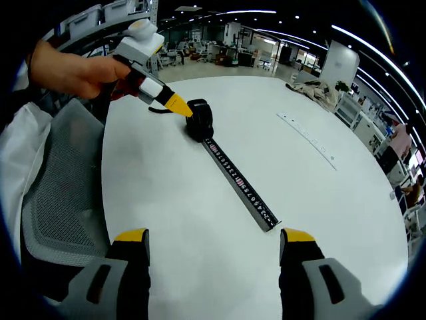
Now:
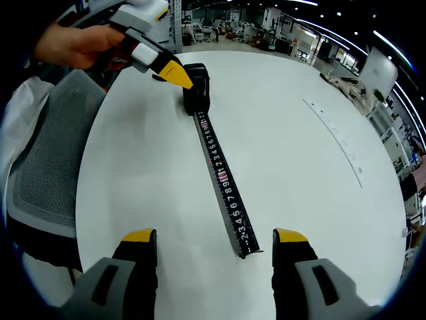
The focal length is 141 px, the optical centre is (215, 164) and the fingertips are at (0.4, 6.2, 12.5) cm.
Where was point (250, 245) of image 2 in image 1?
[272, 221]
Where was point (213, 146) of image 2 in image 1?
[226, 163]
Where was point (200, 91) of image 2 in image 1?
[203, 121]
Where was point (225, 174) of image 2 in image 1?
[241, 180]
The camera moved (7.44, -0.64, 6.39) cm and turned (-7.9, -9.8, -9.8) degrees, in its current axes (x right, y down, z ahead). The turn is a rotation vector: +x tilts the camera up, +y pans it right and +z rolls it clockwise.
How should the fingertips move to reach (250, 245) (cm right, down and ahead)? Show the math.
Match in image 1: (272, 221)
Lens distortion: too large to triangulate
Depth by eye ≈ 13.4 cm
Right of the camera ≈ 3.9 cm
Down from the camera ≈ 8.9 cm
From the fingertips = (right, down, depth) - fingertips = (3.9, 8.9, 13.4) - (0.4, 6.2, 12.5) = (3.5, 2.7, 0.9) cm
Between the fingers? no
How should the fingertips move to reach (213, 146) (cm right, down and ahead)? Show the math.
Match in image 1: (226, 163)
Lens distortion: small
Without the rotation = (226, 163) rotated by (7.9, 9.8, 9.8) degrees = (253, 147)
Disparity in x = 253 - 213 = 40 px
Pixels from centre = 253 - 215 = 38 px
Depth = (focal length × move right - pixels from centre × move ahead) / disparity = (141 × 7.44 - 38 × 6.39) / 40 = (1049.04 - 242.82) / 40 = 806.22 / 40 = 20.2 cm
Right of the camera = (x - centre x) × depth / focal length = (213 - 215) × 20.2 / 141 = -0.3 cm
Down from the camera = (y - centre y) × depth / focal length = (146 - 164) × 20.2 / 141 = -2.6 cm
From the fingertips = (right, down, depth) - fingertips = (-0.3, -2.6, 20.2) - (0.4, 6.2, 12.5) = (-0.7, -8.8, 7.7) cm
Between the fingers? no
